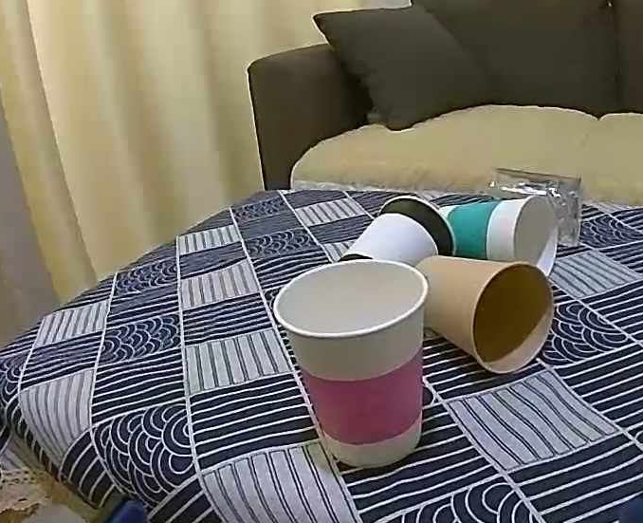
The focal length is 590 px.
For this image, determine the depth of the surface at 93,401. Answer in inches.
15.4 in.
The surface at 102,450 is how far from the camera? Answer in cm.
Approximately 35.5 cm.
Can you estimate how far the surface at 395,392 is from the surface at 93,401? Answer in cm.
I get 24.0 cm.
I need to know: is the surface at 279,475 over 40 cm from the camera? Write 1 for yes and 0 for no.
0
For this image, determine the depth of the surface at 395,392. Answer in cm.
Close to 26.9 cm.
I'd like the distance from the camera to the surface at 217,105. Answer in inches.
Maybe 54.3 in.
